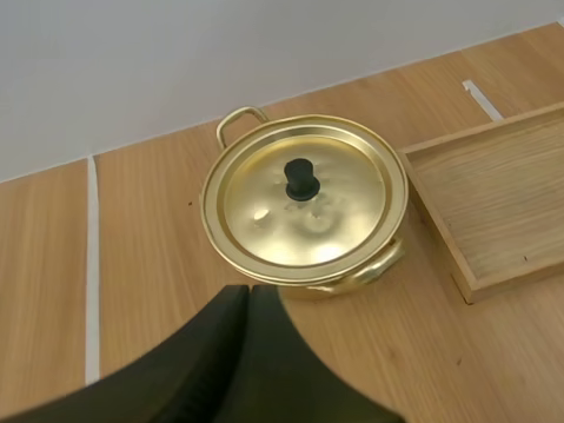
Find the black knob. Give the pixel, then the depth in cm.
300,180, 35.0 cm
Between the surface at 513,272 and the surface at 52,164, which is nearer the lens? Answer in a sentence.
The surface at 52,164 and the surface at 513,272 differ in depth, and the closer of them is the surface at 513,272.
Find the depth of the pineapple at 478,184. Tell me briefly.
There isn't a pineapple in this view.
Estimate the distance between the camera and the gold pot at 305,203. Answer in a sentence.
The depth at the gold pot at 305,203 is 36.2 cm.
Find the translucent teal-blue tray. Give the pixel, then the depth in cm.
I don't see the translucent teal-blue tray anywhere in the frame.
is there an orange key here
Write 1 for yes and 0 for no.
0
In this picture, how far from the camera is the surface at 324,226? Answer in a sentence.
The distance from the camera to the surface at 324,226 is 35.1 cm.
